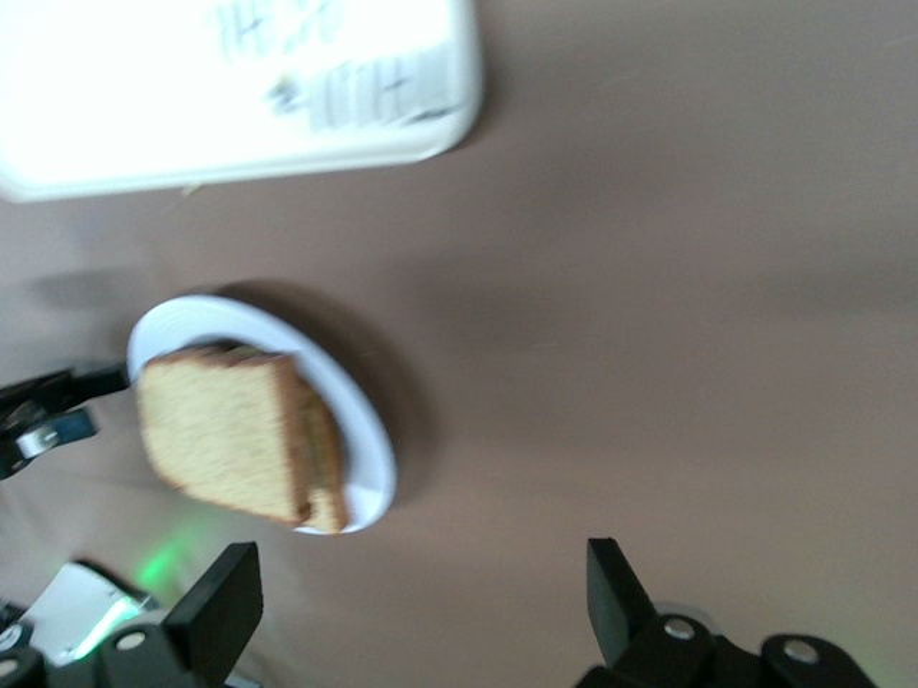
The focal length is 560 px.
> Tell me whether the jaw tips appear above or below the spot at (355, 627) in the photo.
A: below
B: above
B
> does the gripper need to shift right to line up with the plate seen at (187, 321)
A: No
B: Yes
A
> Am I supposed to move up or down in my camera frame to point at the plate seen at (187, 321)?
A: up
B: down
A
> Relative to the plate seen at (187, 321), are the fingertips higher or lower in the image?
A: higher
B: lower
B
